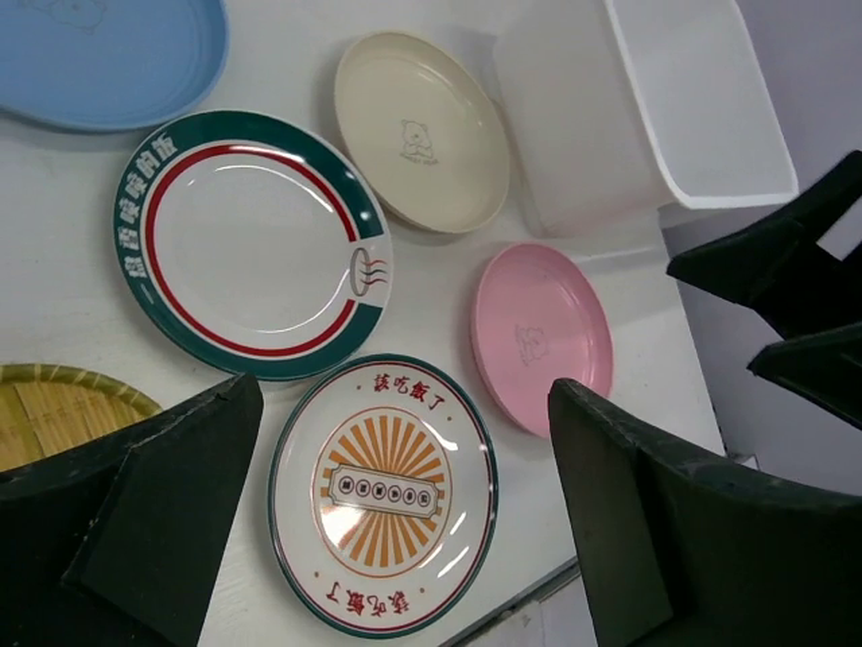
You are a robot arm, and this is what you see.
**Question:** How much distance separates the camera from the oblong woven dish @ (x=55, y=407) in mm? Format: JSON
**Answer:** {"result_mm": 282}

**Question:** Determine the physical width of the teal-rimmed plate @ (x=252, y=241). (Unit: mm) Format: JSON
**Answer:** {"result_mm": 196}

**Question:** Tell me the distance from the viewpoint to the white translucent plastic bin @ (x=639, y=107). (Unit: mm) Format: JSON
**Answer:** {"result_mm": 433}

